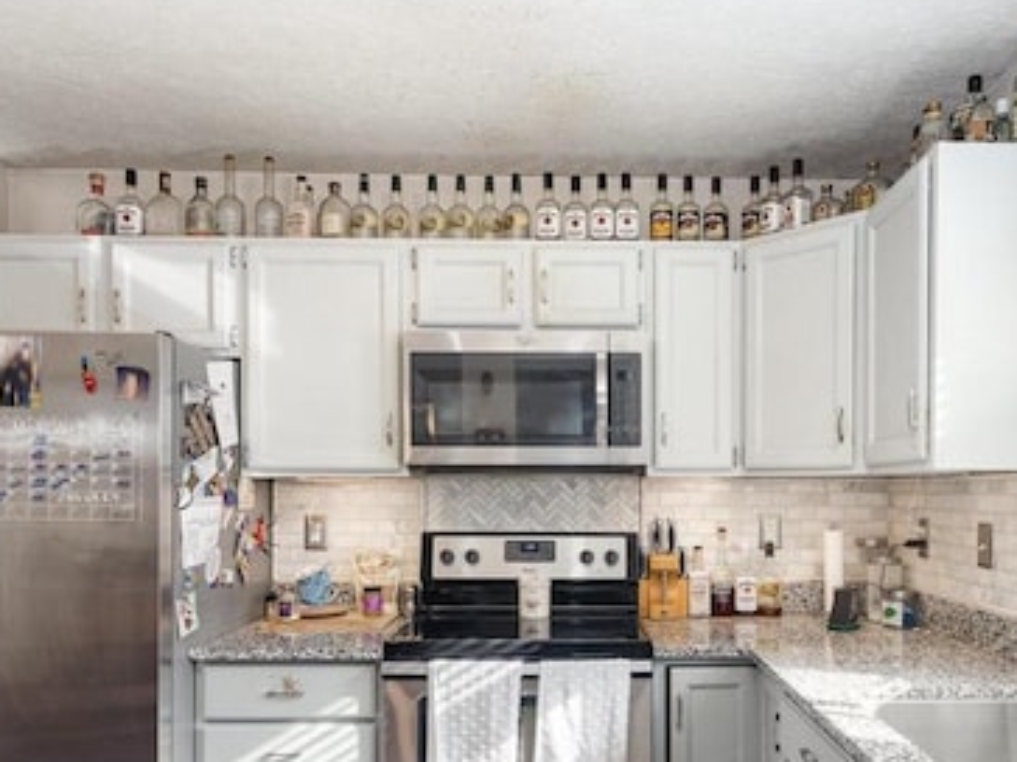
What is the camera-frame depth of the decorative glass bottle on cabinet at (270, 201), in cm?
309.4
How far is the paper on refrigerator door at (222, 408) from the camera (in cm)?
290.4
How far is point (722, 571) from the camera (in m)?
3.314
